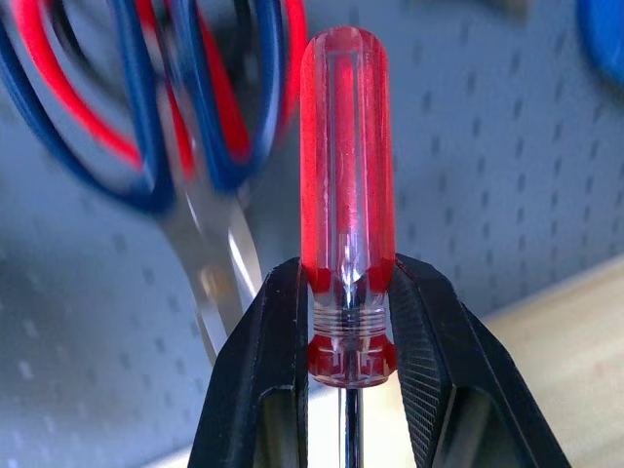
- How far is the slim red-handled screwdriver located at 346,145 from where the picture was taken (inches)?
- ~3.7 inches
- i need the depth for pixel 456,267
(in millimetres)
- ~234 millimetres
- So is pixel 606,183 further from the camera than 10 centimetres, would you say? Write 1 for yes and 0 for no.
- 1
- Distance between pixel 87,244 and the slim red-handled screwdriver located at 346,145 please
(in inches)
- ~5.2 inches
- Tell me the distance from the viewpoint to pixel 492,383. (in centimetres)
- ~6.0 centimetres
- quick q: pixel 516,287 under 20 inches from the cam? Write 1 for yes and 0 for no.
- 1
